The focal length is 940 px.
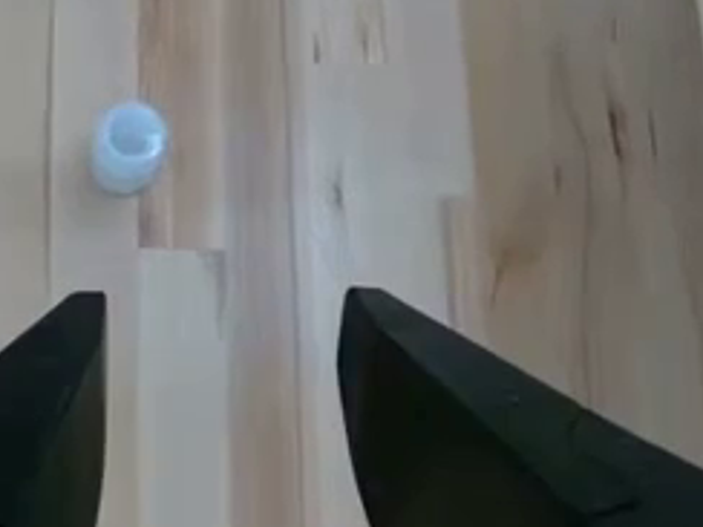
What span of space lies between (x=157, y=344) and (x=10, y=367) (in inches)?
14.99

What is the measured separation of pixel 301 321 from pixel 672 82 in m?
0.249

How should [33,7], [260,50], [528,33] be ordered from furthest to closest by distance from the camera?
[528,33] → [260,50] → [33,7]

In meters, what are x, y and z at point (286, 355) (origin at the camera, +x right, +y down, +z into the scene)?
(-0.033, 0.045, 0.472)

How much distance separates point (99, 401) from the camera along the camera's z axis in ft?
0.311

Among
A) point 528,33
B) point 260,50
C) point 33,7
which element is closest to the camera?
point 33,7

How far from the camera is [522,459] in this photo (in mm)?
72

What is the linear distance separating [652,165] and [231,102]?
9.01 inches

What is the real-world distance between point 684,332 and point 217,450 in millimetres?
251

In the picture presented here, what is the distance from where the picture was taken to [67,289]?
0.444m

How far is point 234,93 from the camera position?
0.482m

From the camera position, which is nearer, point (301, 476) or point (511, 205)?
point (301, 476)

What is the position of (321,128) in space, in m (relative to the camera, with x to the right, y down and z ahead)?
(-0.017, -0.071, 0.493)

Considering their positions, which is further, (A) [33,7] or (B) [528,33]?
(B) [528,33]

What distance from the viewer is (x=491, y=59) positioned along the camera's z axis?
526 millimetres

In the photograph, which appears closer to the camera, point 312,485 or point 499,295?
point 312,485

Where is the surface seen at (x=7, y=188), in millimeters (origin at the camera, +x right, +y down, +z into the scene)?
(-169, -36, 441)

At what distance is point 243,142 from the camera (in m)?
0.480

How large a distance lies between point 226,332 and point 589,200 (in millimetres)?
207

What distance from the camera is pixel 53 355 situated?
0.083 meters

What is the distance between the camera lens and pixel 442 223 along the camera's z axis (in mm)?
505

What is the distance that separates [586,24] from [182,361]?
289mm

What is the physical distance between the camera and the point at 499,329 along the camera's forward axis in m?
0.507
